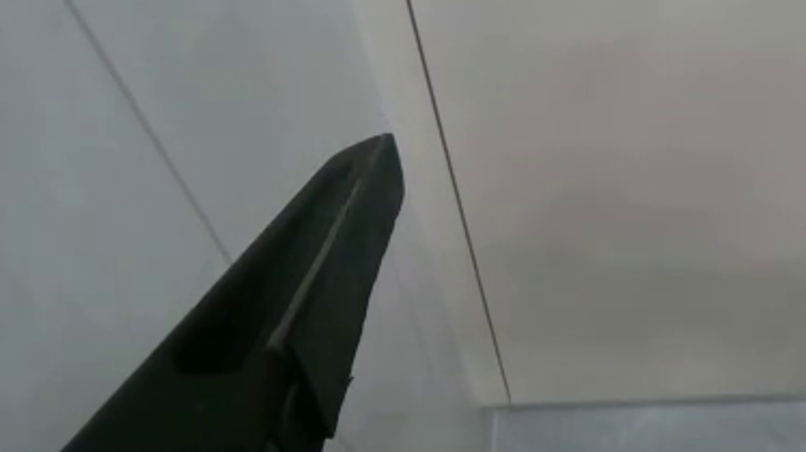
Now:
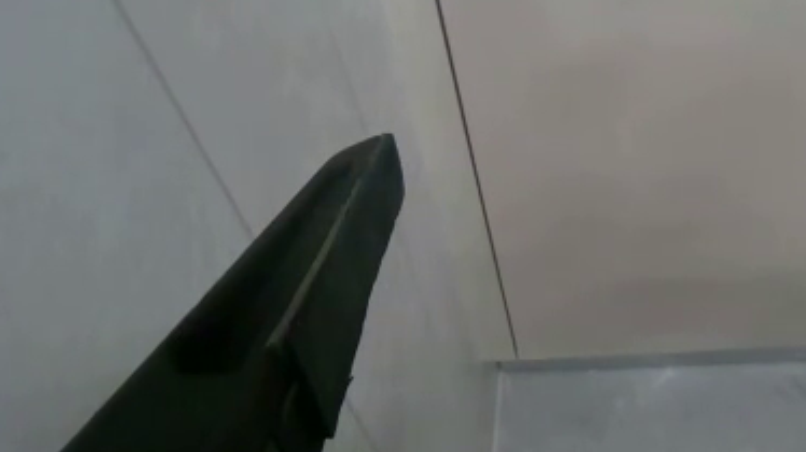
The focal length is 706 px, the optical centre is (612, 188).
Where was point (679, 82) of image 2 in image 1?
[646, 187]
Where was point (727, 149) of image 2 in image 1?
[690, 238]
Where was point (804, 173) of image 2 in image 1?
[759, 256]
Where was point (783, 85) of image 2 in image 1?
[735, 188]
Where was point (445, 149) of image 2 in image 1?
[445, 239]
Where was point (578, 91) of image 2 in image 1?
[559, 194]
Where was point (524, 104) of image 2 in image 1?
[513, 204]
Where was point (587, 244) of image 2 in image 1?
[570, 313]
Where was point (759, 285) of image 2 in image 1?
[725, 345]
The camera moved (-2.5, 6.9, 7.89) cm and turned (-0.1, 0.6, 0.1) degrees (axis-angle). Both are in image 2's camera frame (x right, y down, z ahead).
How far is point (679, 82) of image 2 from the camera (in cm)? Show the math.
Match in image 1: (646, 187)
Lens distortion: small
Without the rotation = (646, 187) rotated by (0.1, -0.6, -0.1) degrees = (639, 186)
Parallax in y = 186 - 82 = 104 px
Pixels from centre = 186 - 188 = -2 px
Depth = (focal length · move down - pixels from centre · move ahead) / parallax = (706 · 6.9 - (-2) · 7.89) / 104 = (4871.4 - (-15.78)) / 104 = 4887.18 / 104 = 47.0 cm
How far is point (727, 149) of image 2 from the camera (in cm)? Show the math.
Match in image 1: (690, 238)
Lens distortion: small
Without the rotation = (690, 238) rotated by (0.1, -0.6, -0.1) degrees = (683, 237)
Parallax in y = 237 - 149 = 88 px
Pixels from centre = 237 - 188 = 49 px
Depth = (focal length · move down - pixels from centre · move ahead) / parallax = (706 · 6.9 - 49 · 7.89) / 88 = (4871.4 - 386.61) / 88 = 4484.79 / 88 = 51.0 cm
